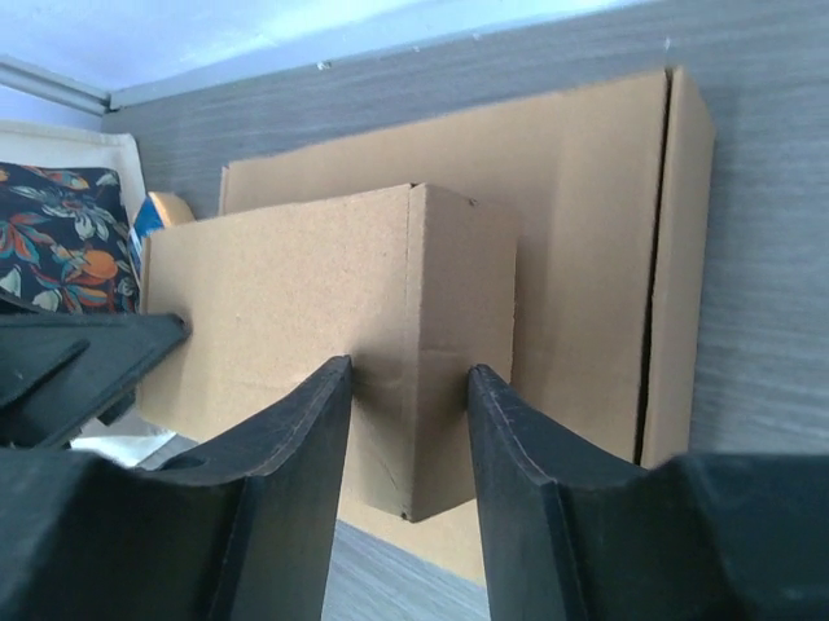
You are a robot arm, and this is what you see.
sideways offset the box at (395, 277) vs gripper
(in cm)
left by 0.3 centimetres
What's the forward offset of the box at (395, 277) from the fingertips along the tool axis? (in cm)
1.6 centimetres
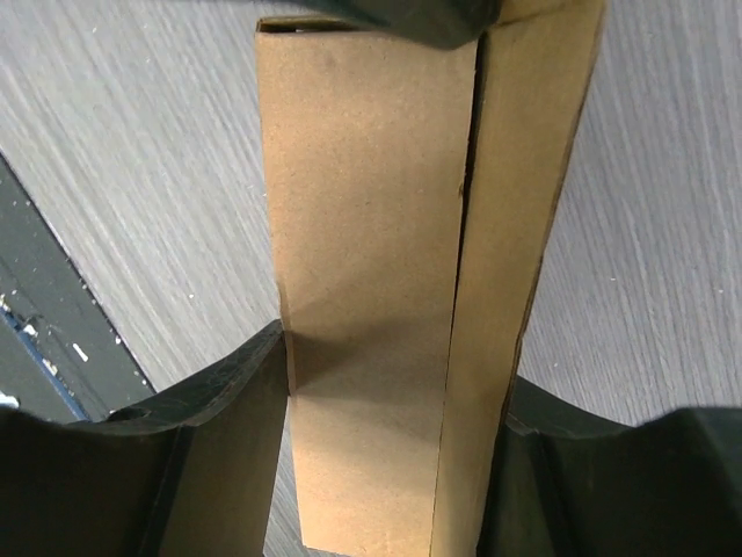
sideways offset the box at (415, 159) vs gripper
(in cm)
right by 1.3 centimetres
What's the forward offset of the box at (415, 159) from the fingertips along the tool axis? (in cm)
0.6 centimetres
